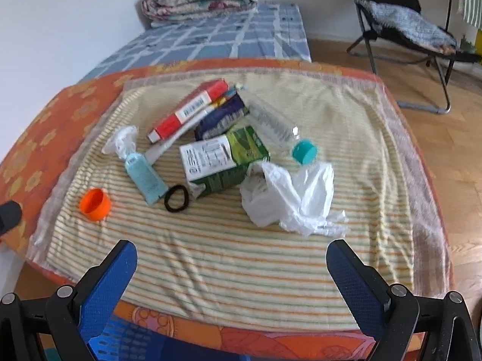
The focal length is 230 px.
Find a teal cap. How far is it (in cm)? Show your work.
Pixel: (304, 150)
Edge pixels: (296, 161), (313, 143)
Apparent span = √((313 - 296)² + (161 - 143)²) = 25 px
Physical span ≈ 3.1 cm
Depth = focal length · physical span / apparent span = 230 · 3.1 / 25 = 28.5 cm
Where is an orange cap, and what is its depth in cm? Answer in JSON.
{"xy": [95, 204], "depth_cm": 30.8}
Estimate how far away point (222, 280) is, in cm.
23.3
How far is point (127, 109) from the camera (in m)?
0.467
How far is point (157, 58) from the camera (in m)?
0.776
